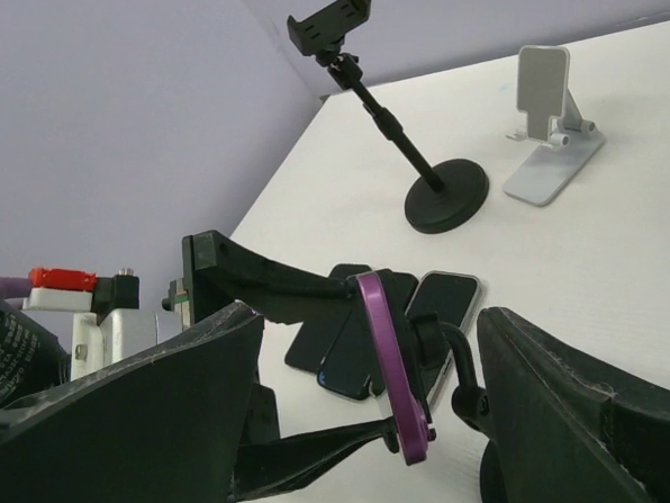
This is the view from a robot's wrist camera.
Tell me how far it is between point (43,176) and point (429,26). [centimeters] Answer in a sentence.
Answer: The 3D distance between point (43,176) and point (429,26) comes to 64.5 centimeters.
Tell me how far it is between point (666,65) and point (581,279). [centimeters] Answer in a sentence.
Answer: The 3D distance between point (666,65) and point (581,279) comes to 29.2 centimeters.
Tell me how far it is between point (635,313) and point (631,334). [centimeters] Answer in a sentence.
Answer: The 3D distance between point (635,313) and point (631,334) comes to 2.0 centimeters.
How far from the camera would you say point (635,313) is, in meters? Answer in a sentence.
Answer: Point (635,313) sits 0.376 meters from the camera.
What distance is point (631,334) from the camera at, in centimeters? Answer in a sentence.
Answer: The distance from the camera to point (631,334) is 36.7 centimeters.
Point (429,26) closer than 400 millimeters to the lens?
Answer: no
